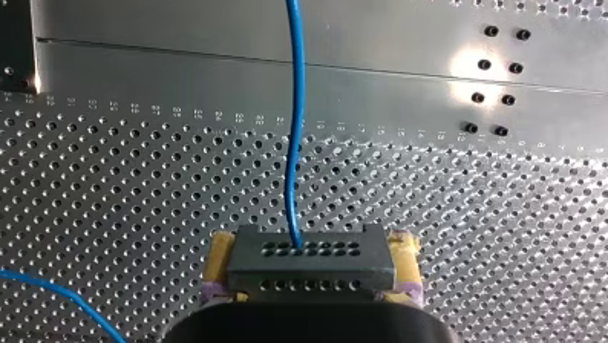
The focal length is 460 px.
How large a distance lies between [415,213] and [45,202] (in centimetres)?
38.0

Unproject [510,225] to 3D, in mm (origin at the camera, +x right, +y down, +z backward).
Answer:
(217, 57, -484)

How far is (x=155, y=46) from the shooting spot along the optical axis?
43.0 centimetres

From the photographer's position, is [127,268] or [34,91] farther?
[127,268]

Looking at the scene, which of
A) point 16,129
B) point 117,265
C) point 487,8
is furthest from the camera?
point 117,265

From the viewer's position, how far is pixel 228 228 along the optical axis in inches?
18.96

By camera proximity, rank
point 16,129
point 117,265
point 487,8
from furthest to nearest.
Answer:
point 117,265, point 16,129, point 487,8

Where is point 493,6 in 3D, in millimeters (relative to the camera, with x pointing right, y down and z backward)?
(172, -149, -422)

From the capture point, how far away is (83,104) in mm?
445

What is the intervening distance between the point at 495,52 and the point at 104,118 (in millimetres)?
378

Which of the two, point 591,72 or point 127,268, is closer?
point 591,72

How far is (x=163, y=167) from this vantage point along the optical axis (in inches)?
18.24

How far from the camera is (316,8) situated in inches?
16.61

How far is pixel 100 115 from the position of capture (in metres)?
0.448

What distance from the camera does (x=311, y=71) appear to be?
43.7cm

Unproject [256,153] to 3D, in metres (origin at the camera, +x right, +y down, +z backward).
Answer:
(-0.047, -0.018, -0.460)

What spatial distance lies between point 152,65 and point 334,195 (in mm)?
216

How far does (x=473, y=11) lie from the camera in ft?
1.389

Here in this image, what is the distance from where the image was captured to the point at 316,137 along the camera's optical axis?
17.93 inches

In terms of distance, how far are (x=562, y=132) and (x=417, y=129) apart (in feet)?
0.470

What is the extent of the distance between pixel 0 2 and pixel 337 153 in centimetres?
33.5

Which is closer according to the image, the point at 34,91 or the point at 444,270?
the point at 34,91

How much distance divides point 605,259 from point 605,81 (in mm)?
192
